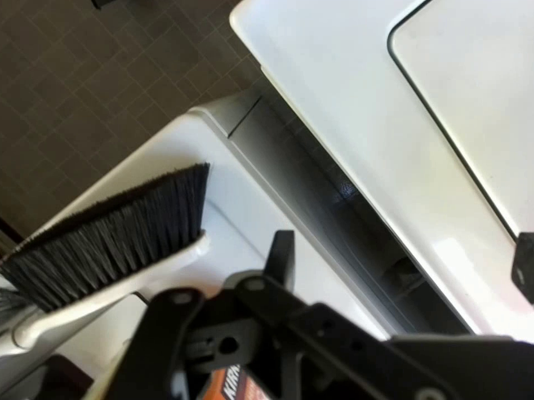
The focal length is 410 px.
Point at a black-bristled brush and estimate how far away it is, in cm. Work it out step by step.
Location: (130, 239)
Edges: (58, 222), (104, 306)
Span in pixels = sqrt((104 - 58)^2 + (306 - 222)^2) = 96 px
True span: about 7.2 cm
Distance from the camera = focal length * true span / span in pixels = 410 * 7.2 / 96 = 30.8 cm
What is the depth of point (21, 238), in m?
1.26
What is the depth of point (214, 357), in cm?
11.3
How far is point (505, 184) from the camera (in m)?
0.36
